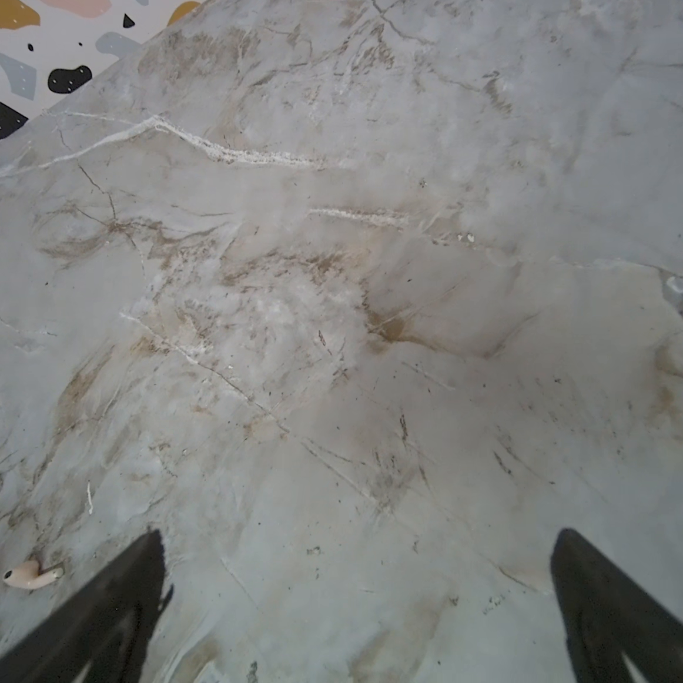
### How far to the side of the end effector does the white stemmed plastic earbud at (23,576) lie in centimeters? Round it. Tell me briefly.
20 centimeters to the left, roughly.

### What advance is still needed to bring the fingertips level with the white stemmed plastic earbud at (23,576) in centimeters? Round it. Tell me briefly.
9 centimeters.

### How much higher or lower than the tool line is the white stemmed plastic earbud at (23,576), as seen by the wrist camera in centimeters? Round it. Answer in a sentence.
That's 15 centimeters down, gripper frame.

